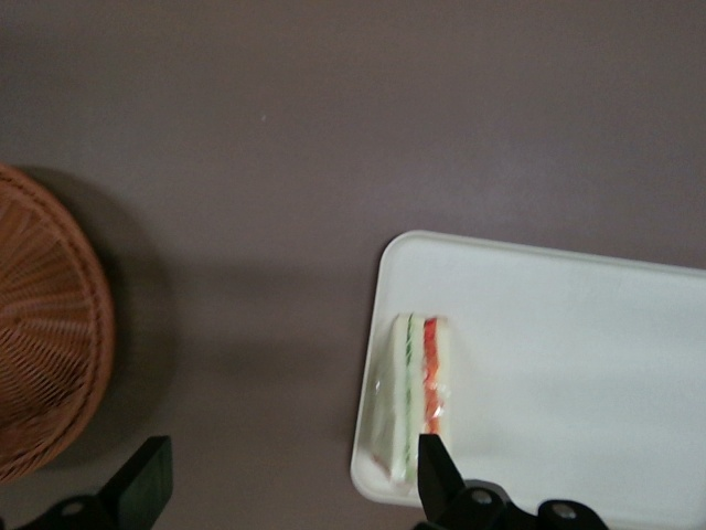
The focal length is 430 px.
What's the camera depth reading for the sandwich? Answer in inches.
approximately 13.9 inches
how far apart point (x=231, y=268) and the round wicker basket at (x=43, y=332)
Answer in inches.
approximately 7.3 inches
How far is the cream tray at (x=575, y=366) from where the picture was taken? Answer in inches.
approximately 16.3 inches
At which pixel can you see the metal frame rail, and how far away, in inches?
The camera can't see the metal frame rail from here.
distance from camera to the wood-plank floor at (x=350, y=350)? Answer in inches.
I can't find the wood-plank floor in this picture.
